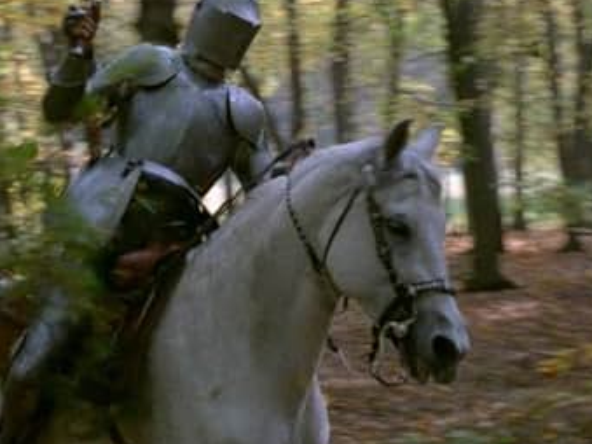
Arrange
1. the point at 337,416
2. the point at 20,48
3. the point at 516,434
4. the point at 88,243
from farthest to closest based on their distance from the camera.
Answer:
the point at 20,48 > the point at 337,416 > the point at 516,434 > the point at 88,243

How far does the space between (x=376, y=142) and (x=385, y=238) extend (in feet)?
1.40

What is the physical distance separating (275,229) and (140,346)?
82cm

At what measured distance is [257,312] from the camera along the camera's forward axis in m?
4.79

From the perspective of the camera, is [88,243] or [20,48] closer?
[88,243]

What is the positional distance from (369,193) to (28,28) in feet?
50.0

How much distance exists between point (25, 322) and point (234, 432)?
51.7 inches

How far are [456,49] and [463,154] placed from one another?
1.70 meters

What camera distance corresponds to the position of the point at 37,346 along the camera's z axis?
5159 millimetres

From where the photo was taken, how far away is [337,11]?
22887 millimetres

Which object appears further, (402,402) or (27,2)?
(27,2)

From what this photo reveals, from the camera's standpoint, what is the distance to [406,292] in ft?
14.0

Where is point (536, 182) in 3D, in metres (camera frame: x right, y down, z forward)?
(3.93, -0.65, 20.50)

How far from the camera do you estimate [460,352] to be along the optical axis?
4139 millimetres

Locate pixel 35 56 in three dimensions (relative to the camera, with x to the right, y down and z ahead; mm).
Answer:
(-5121, -3249, 23883)

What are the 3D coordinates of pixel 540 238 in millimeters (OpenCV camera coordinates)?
(5847, 385, 30102)

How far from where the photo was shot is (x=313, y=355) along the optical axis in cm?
473

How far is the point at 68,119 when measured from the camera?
206 inches

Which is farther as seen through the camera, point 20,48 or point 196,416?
point 20,48

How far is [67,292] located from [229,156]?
3.89ft

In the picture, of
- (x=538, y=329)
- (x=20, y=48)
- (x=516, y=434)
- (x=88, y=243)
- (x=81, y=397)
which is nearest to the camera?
(x=88, y=243)

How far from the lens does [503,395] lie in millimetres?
11273

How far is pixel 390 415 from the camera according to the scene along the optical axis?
10987mm
